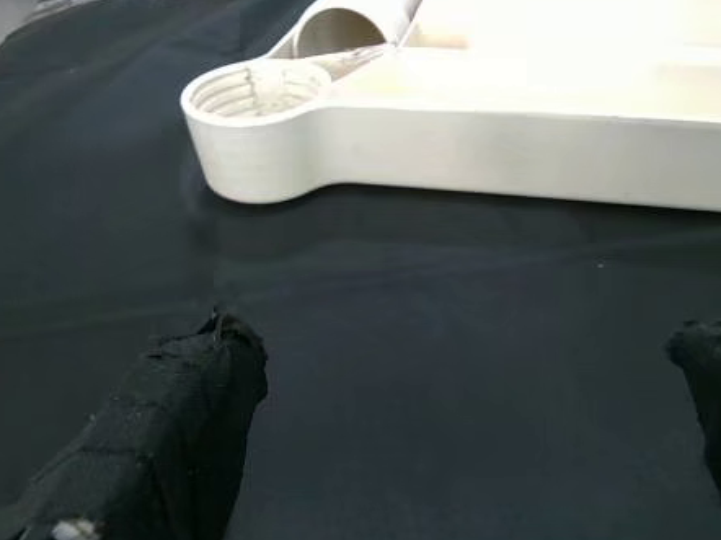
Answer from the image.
> So how far away from us is the vacant corner socket at [268, 88] in this picture?
About 28.6cm.
> Straight-line distance, the vacant corner socket at [268, 88] to pixel [614, 274]?
~16.1cm
> I'm trying to figure out if pixel [62, 235] or pixel [614, 274] is closer to the camera. Which?
Pixel [614, 274] is closest.
> Which is nearer to the camera, would you say: pixel [447, 186] or pixel [85, 56]?
pixel [447, 186]
> For this image, determine the depth of pixel [557, 390].
Approximately 18.9cm.
> Is distance camera to pixel [126, 452] smaller than 20cm?
yep
